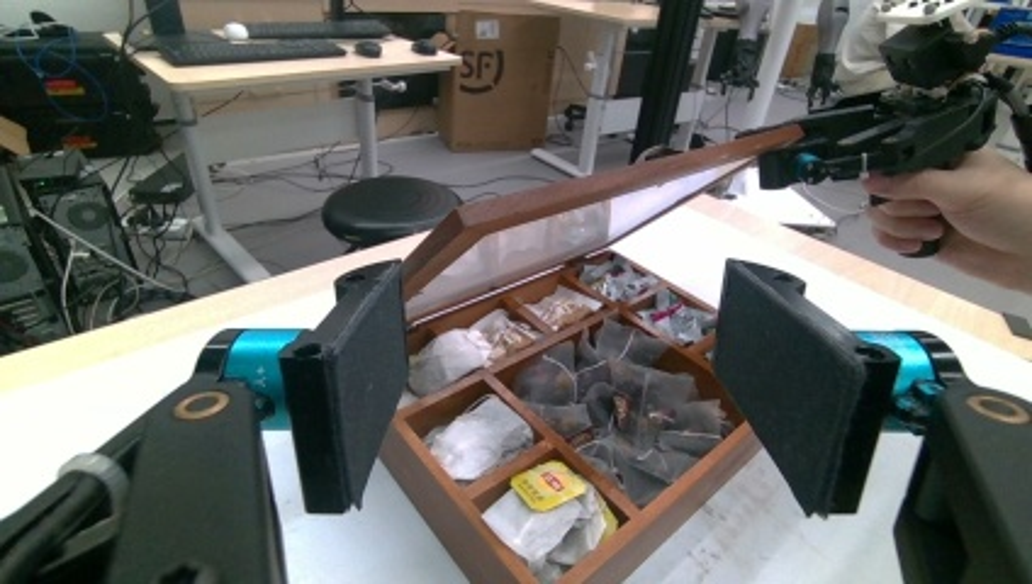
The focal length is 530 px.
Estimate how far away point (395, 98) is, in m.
2.688
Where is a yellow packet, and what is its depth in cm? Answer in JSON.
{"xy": [546, 485], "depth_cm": 26.5}
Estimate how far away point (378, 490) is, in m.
0.311
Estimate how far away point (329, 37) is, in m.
1.620
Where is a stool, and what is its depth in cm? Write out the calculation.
Pixel: (385, 208)
Endpoints: (324, 225), (448, 190)
Size in pixels = sqrt((448 - 324)^2 + (225 - 190)^2) = 129 px
Physical size ≈ 29.7 cm
Distance from the camera = focal length * physical size / size in pixels = 530 * 29.7 / 129 = 122.0 cm
